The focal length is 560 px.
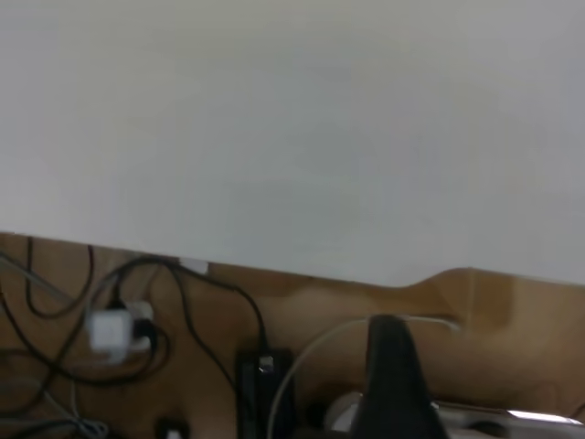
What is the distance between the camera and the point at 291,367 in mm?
1396

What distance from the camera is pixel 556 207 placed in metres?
0.47

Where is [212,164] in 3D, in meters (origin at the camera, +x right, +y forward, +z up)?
(-0.071, 0.459, 0.051)

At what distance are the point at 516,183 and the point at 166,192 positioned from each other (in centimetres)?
28.8

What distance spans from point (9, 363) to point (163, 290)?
1.380 feet

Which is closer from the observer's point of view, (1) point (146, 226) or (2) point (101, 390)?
(1) point (146, 226)

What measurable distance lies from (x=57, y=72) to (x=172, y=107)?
9.7cm

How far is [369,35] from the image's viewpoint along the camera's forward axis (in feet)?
1.56

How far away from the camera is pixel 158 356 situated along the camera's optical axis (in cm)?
141.2

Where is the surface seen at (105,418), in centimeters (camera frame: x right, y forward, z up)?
(-47.7, 139.8, -47.7)

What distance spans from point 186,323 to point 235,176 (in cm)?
103.0

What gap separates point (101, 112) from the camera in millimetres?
460

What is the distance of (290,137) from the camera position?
0.46m

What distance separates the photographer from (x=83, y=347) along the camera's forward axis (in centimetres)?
142.1

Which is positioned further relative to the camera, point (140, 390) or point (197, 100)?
point (140, 390)

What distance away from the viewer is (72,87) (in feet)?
1.51

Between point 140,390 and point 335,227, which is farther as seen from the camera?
point 140,390

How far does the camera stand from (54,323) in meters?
1.43

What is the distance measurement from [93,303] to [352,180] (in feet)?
3.78

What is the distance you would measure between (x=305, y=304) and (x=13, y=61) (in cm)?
105.2

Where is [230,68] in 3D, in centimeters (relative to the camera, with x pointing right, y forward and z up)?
(-5.7, 46.9, 13.2)
